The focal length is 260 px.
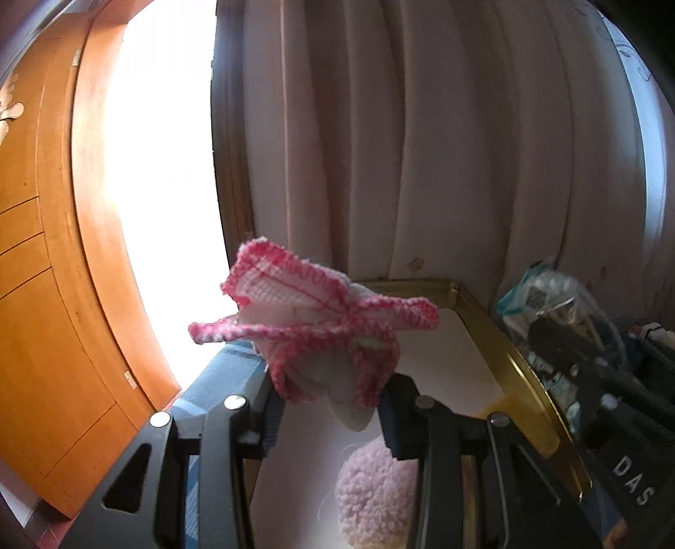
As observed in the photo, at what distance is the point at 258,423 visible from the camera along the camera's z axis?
7.0 centimetres

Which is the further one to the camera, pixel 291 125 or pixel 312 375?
pixel 291 125

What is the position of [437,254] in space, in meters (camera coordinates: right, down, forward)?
(0.116, -0.038, 0.264)

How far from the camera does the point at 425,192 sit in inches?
8.88

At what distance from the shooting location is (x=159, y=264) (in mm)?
767

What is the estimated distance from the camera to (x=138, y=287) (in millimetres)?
856

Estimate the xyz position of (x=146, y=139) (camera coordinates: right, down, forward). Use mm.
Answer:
(-576, -468, 553)

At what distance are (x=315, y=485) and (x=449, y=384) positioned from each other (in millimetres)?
137

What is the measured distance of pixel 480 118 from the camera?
182 mm

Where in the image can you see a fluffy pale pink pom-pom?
(371, 494)

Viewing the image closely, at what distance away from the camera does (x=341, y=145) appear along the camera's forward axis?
227 millimetres

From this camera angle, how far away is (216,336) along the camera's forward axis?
0.231 feet

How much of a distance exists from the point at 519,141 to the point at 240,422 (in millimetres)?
320

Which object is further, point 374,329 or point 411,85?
point 411,85

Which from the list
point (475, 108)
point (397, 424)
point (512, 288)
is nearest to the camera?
point (397, 424)

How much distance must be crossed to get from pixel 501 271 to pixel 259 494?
320mm

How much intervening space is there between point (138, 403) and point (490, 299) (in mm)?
1218

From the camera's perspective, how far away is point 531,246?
0.760ft
